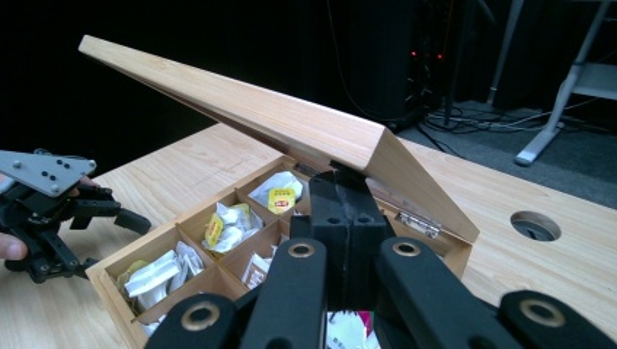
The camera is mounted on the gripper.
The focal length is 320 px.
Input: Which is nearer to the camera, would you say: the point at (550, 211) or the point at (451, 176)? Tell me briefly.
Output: That would be the point at (550, 211).
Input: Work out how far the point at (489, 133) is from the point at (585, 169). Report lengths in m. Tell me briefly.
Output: About 0.48 m apart.
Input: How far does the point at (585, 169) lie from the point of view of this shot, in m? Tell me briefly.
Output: The depth is 1.50 m.
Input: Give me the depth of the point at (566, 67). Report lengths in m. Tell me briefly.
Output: It's about 1.79 m away.
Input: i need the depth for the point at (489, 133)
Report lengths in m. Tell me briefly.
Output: It's roughly 1.82 m from the lens.
